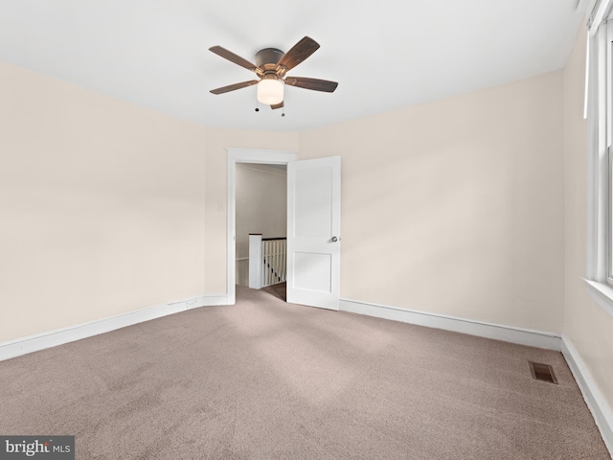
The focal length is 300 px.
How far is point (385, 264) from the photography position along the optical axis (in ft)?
11.9

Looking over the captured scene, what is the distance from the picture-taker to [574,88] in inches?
90.4

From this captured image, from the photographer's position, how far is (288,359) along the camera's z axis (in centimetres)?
248

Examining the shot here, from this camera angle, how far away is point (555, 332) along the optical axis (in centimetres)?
268

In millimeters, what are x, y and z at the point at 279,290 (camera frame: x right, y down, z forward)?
(-486, 1083, 5316)

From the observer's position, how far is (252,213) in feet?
23.2

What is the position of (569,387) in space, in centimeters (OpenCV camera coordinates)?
(178, 107, 202)

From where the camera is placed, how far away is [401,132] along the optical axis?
3521 millimetres

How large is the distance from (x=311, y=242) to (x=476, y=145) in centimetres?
227

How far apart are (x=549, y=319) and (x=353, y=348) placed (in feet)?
5.84

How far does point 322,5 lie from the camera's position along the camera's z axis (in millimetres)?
1881

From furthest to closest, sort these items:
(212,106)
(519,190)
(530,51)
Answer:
1. (212,106)
2. (519,190)
3. (530,51)

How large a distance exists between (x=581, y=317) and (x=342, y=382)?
173cm

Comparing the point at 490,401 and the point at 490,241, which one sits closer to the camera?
the point at 490,401

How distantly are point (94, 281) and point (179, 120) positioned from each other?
219 centimetres

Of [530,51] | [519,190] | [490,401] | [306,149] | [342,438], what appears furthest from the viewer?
[306,149]

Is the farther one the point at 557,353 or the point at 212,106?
the point at 212,106

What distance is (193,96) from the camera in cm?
321

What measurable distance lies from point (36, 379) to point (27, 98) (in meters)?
2.35

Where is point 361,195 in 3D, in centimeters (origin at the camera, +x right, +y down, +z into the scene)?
(70, -44, 382)

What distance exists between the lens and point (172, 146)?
3.84 m

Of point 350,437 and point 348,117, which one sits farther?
point 348,117

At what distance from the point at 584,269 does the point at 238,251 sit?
5730 mm
